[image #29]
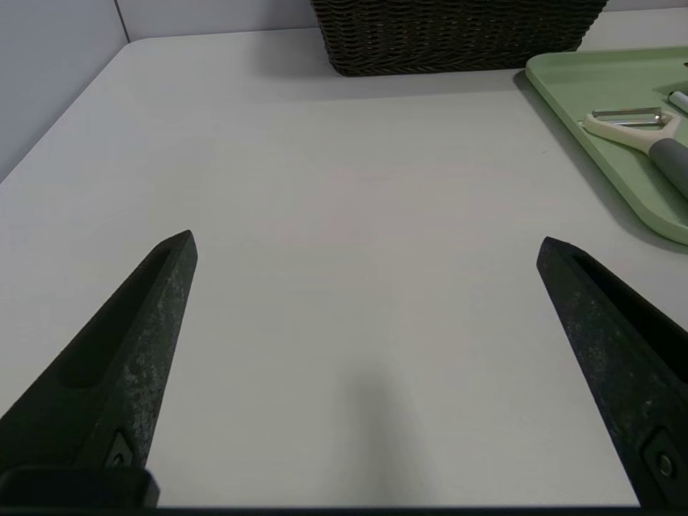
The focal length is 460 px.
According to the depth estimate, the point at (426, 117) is 15.0 in from the camera.
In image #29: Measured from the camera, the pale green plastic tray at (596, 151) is 12.1 in away.
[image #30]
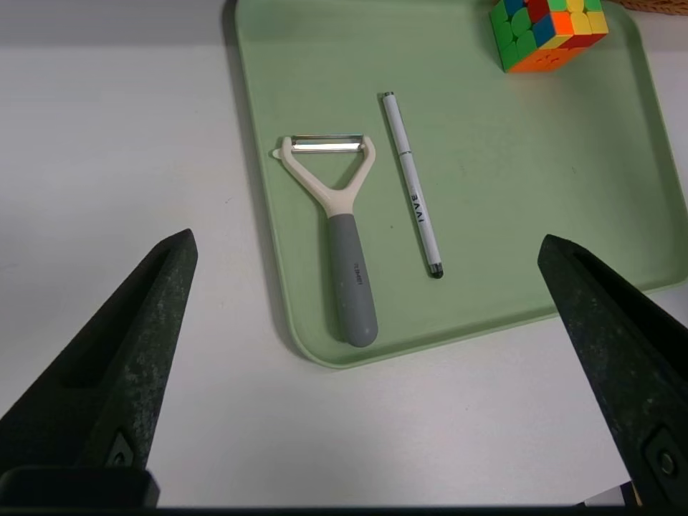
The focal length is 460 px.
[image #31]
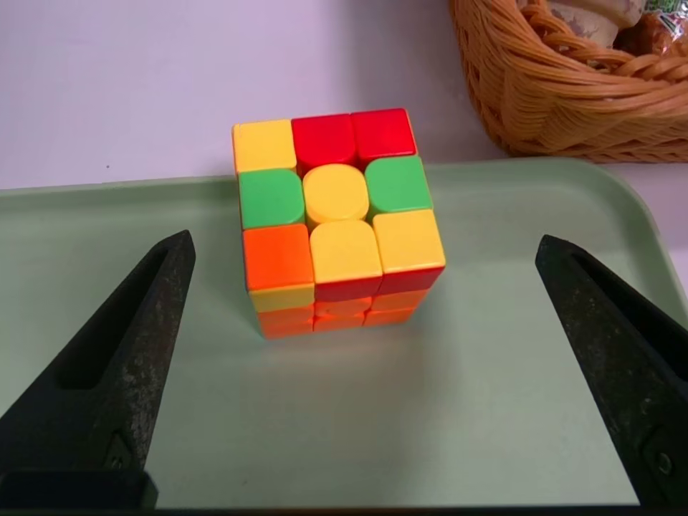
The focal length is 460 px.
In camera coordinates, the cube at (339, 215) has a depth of 5.3 in.
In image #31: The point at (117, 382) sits 2.9 in from the camera.
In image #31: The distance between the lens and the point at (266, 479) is 6.1 in.
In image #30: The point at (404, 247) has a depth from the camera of 13.0 in.
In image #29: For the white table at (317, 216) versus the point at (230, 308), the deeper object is the white table at (317, 216).
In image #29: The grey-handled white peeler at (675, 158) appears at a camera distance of 11.3 in.
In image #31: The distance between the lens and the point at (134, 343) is 3.2 in.
